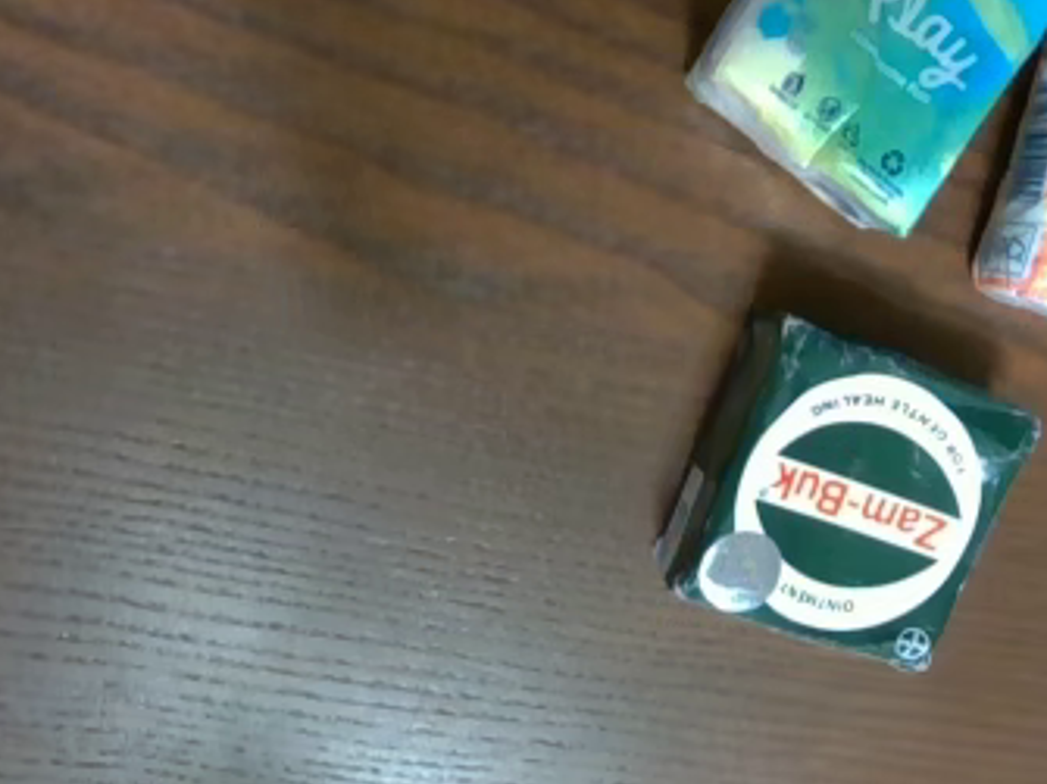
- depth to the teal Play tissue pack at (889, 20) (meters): 0.181
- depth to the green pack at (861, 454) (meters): 0.206
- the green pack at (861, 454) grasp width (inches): 2.5
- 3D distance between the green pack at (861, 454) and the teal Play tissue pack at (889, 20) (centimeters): 8.1
